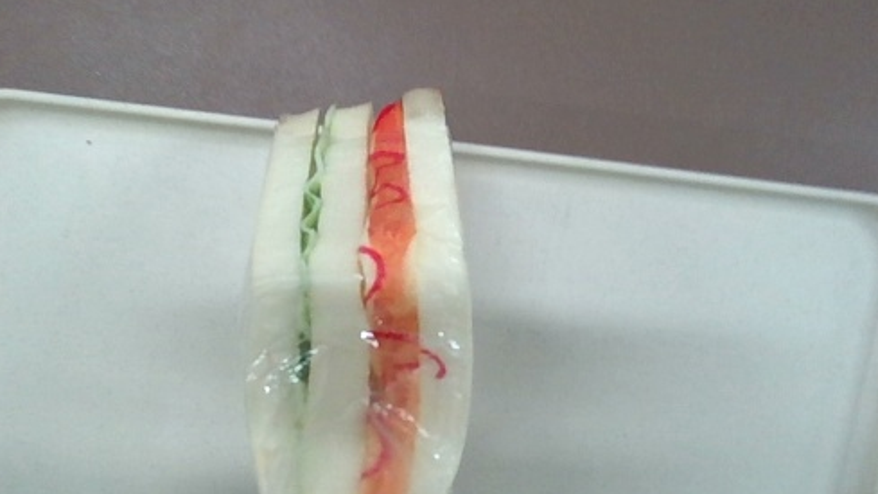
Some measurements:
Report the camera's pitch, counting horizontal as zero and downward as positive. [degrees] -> 82 deg
